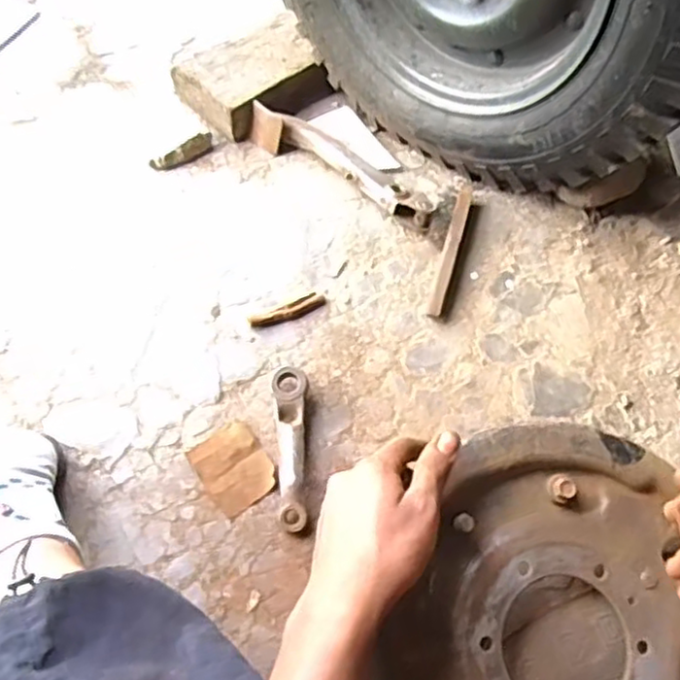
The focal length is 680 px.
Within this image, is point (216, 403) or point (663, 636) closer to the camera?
point (663, 636)

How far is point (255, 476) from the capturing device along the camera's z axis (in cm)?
76.6

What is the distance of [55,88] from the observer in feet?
3.534

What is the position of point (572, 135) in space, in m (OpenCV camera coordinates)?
(0.283, -0.249, 0.826)

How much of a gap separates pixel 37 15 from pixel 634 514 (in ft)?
3.864

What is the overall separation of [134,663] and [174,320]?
0.474 metres

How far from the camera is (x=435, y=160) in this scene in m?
1.021

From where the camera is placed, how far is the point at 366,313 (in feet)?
2.913

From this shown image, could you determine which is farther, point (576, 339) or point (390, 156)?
point (390, 156)

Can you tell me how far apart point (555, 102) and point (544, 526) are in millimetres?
548

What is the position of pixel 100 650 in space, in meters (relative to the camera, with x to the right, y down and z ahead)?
(-0.170, 0.220, 0.480)

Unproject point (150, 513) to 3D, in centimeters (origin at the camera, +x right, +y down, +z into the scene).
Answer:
(-20.9, 19.1, 74.8)

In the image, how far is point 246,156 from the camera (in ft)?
3.354

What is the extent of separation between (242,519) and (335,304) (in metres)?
0.304

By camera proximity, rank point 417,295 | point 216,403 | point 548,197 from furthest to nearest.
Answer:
point 548,197
point 417,295
point 216,403

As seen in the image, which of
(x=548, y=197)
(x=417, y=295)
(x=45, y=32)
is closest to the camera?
(x=417, y=295)

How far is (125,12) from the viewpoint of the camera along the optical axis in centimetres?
116.2

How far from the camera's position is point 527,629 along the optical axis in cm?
48.9

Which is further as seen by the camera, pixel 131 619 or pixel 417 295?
pixel 417 295

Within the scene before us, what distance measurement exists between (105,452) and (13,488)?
13.7 cm

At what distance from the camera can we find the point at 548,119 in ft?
2.732

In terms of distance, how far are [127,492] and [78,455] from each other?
0.249 ft

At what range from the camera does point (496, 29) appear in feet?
2.738
